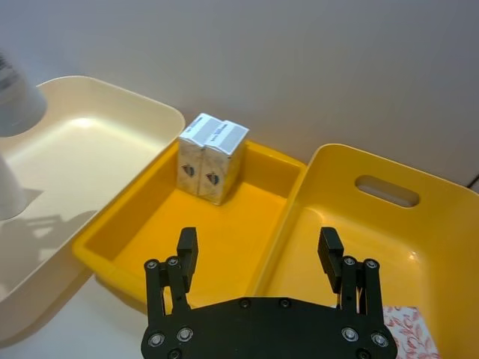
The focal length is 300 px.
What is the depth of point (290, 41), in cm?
31.6
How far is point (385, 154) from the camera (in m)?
0.350
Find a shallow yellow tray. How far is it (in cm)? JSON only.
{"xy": [423, 238], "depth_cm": 38.8}
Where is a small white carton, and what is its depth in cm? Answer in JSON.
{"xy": [223, 152], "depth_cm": 34.8}
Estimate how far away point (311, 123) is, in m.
0.367
